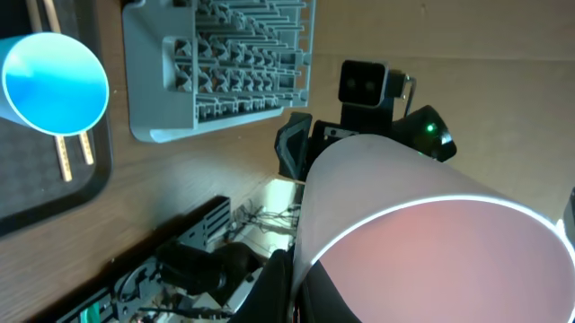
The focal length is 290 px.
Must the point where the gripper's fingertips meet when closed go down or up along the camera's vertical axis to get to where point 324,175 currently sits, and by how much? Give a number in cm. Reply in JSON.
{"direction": "up", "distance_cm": 2.9}

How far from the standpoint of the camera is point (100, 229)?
0.374 meters

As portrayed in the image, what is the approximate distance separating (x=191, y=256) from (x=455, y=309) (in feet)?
1.280

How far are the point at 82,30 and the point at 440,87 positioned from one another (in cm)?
79.6

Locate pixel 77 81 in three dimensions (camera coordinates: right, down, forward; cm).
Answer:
(-19.0, -7.2, 25.9)

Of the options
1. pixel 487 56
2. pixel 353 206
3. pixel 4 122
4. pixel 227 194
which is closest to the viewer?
pixel 353 206

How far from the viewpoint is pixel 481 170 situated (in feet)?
2.677

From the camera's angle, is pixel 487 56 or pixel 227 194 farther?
pixel 487 56

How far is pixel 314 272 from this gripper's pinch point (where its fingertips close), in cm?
2.3

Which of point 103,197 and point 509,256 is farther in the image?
point 103,197

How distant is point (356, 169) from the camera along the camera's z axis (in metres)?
0.089

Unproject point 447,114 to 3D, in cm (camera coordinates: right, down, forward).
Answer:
(43.7, -13.1, 80.2)

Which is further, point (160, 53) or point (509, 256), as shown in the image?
point (160, 53)

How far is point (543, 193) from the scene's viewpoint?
789mm

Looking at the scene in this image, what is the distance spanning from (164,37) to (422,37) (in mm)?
673

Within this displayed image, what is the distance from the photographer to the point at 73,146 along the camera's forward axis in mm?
320

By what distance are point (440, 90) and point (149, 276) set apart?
0.804 meters

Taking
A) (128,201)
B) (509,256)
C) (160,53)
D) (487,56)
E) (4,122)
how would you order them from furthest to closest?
1. (487,56)
2. (128,201)
3. (160,53)
4. (4,122)
5. (509,256)

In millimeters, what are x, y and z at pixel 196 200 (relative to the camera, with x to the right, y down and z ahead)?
(-181, 75, 566)

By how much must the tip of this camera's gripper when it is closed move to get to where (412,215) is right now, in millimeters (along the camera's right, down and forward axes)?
(52, -11, 25)

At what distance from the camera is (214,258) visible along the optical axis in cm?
41.0

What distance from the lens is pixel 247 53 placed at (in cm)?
62.6

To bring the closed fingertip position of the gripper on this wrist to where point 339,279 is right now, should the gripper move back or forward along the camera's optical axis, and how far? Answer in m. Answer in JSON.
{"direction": "forward", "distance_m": 0.022}

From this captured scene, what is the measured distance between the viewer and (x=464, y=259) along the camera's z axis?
103mm

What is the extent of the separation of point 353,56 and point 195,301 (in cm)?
71.2

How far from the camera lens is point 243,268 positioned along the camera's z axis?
16.09 inches

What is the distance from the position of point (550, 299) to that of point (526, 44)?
858mm
